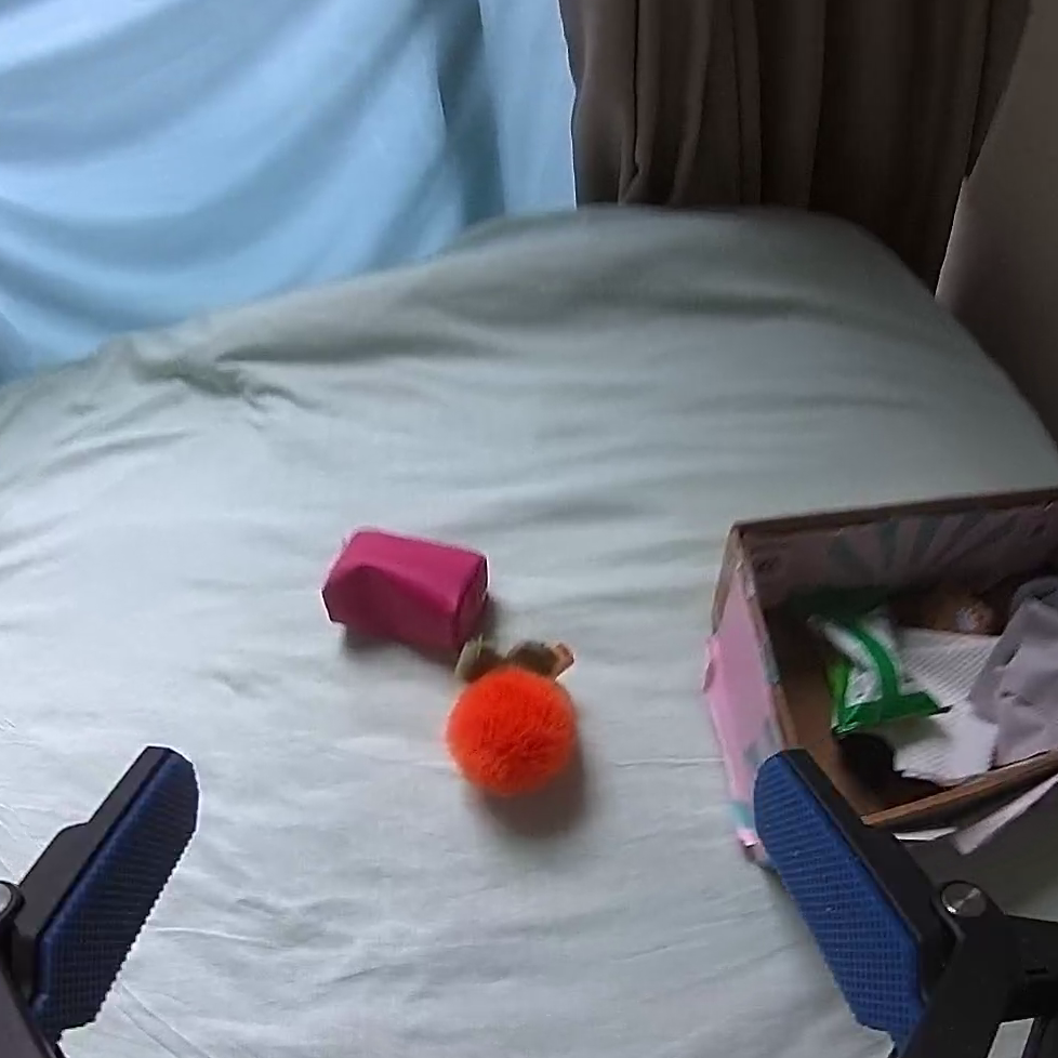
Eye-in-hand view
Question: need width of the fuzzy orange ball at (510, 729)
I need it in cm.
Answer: About 6.9 cm.

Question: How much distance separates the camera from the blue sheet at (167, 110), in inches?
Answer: 25.3 in or so.

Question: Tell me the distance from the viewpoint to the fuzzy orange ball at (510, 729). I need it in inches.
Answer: Approximately 12.8 in.

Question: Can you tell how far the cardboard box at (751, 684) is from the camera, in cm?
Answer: 29.7 cm, roughly.

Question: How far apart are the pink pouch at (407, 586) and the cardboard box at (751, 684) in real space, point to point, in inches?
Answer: I get 8.0 in.

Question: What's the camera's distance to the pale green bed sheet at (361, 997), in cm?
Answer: It's roughly 29.9 cm from the lens.

